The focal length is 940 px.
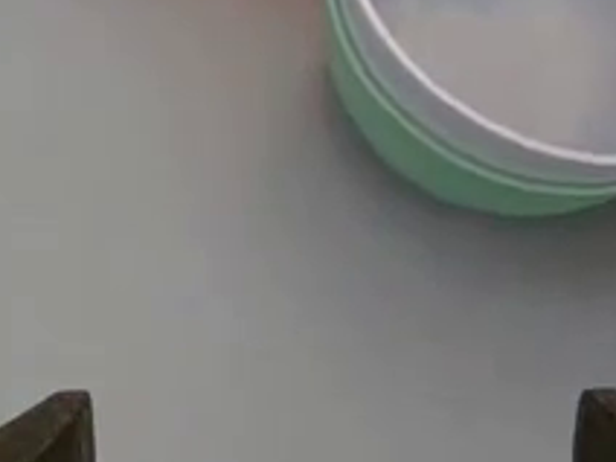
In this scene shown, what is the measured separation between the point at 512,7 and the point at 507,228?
0.091 m

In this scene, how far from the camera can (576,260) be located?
38.8 cm

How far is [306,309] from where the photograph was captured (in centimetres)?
35.4

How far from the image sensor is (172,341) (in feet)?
1.107

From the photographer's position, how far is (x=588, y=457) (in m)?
0.105

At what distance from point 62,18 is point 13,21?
0.064 feet

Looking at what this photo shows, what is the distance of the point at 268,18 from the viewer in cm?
40.1

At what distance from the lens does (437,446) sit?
0.344m

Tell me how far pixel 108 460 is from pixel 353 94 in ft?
0.495

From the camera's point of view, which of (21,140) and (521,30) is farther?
(521,30)

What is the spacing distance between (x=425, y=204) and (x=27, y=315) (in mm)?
161

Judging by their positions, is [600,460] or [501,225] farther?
[501,225]

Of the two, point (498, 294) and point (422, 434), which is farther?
point (498, 294)

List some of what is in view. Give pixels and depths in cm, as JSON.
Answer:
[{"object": "green bowl", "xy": [460, 175], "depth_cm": 31.7}]

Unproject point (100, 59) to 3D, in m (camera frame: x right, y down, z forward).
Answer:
(-0.084, -0.068, 0.376)

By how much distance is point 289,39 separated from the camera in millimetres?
399

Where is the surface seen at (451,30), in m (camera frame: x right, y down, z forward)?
(0.058, -0.081, 0.390)

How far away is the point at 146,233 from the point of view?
35.1cm
